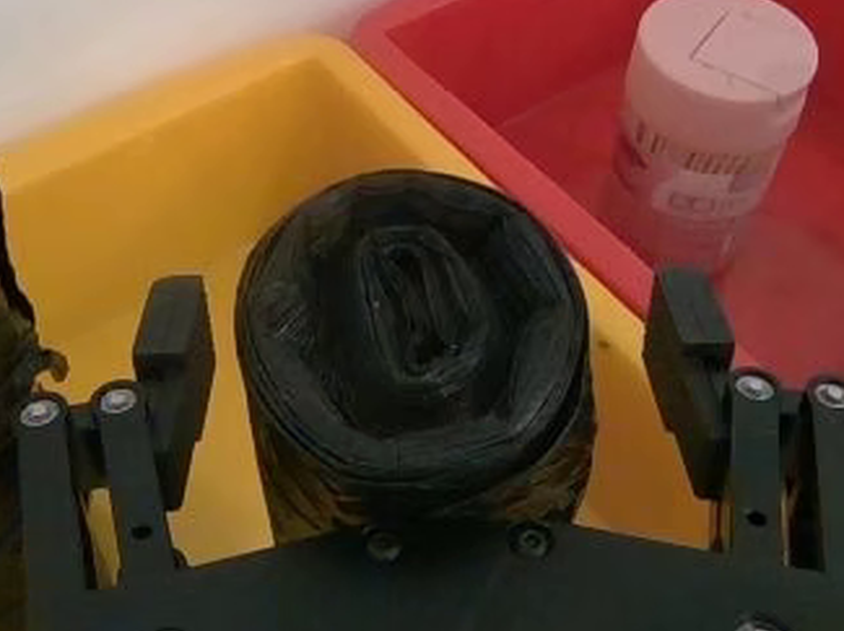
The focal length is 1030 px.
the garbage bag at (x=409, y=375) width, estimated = 4.8 cm
